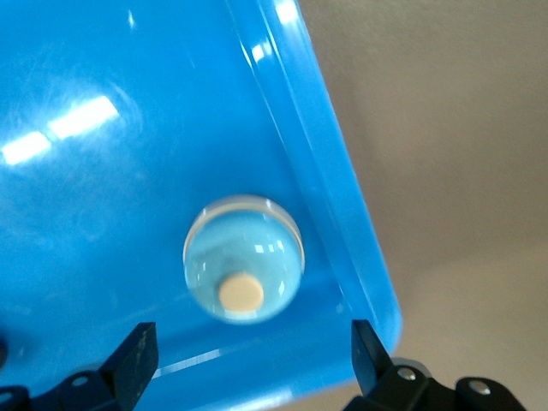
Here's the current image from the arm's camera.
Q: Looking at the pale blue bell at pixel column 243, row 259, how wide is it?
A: 6.0cm
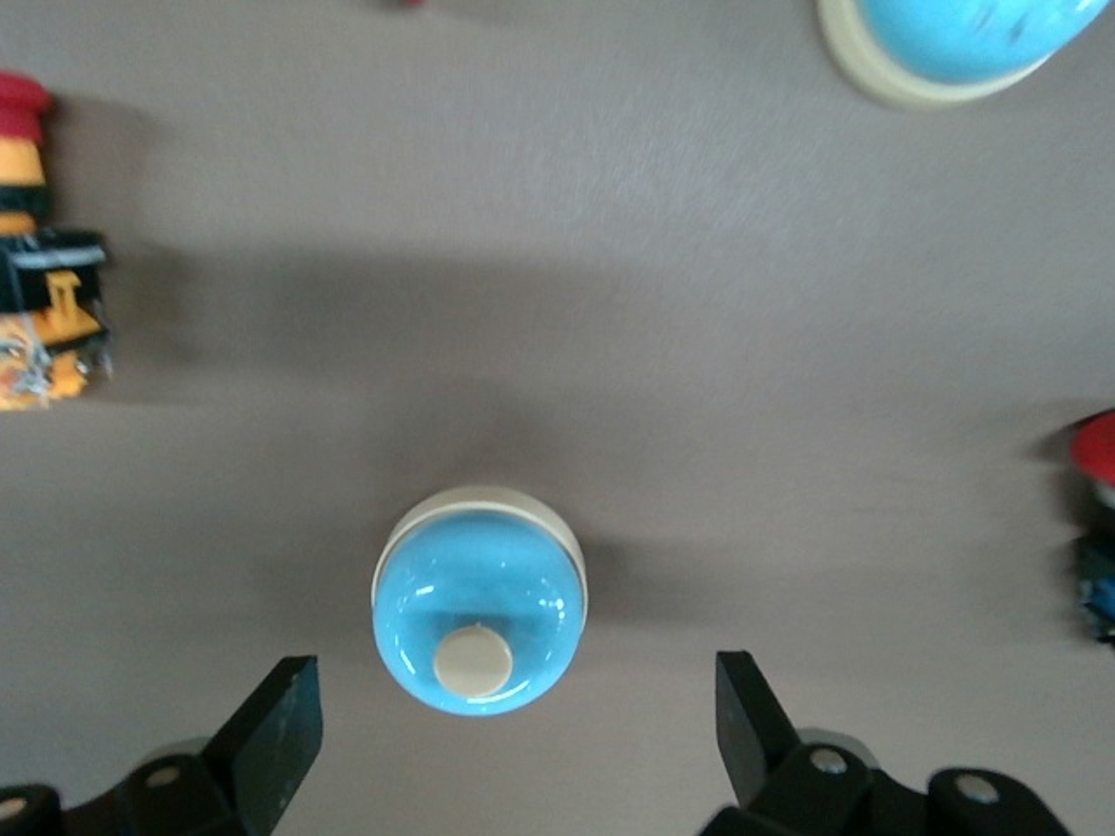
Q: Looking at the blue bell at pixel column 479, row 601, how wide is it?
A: 5.8cm
